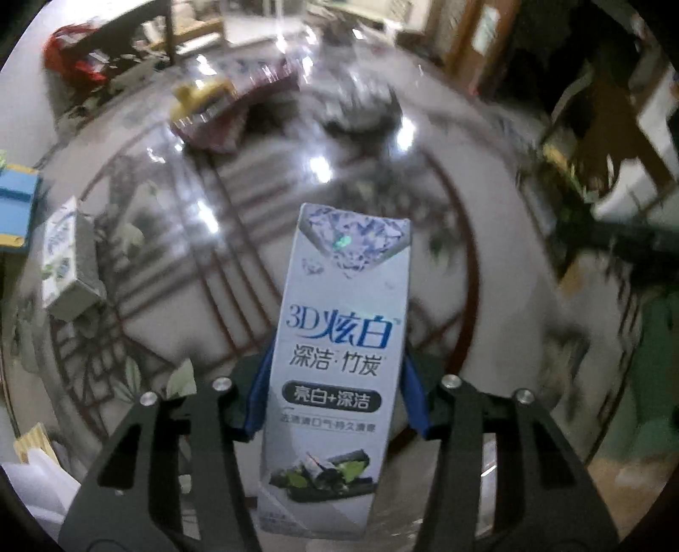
point (x=470, y=339) range from camera (mm): 170
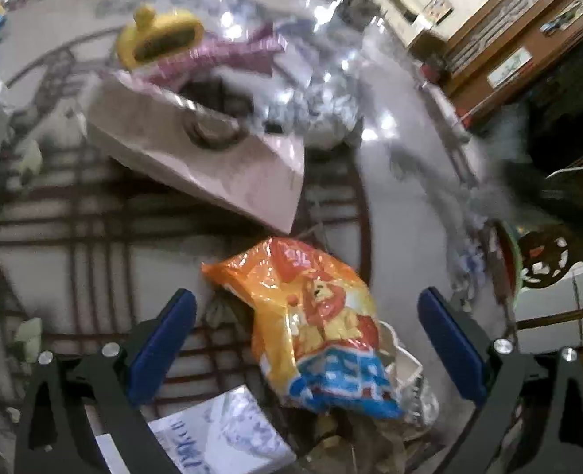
the round glossy table at (x=399, y=183) range from camera (mm): 267
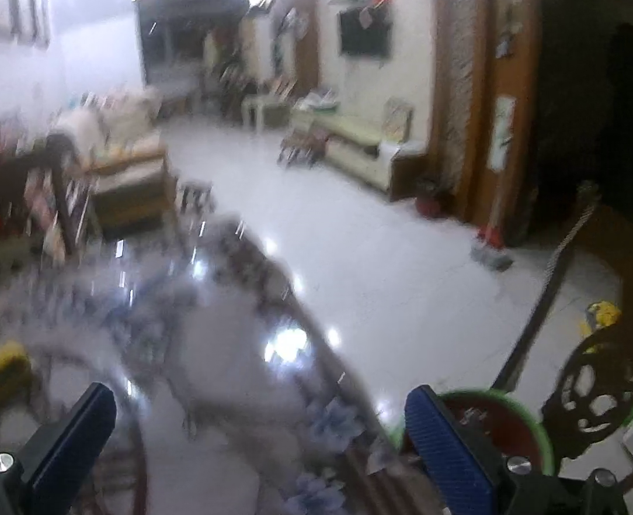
point (x=83, y=90) range from camera (mm): 2833
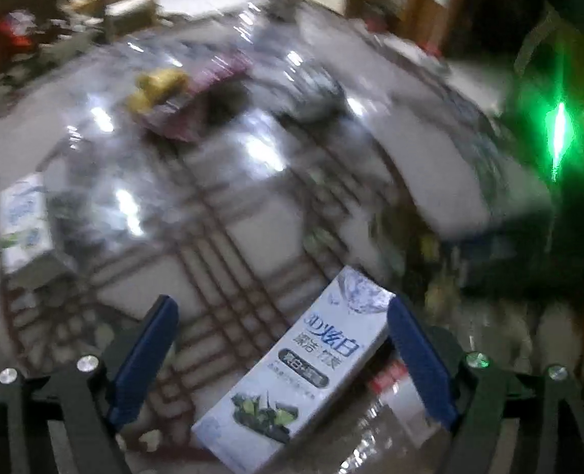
point (x=218, y=384) range from camera (mm): 201
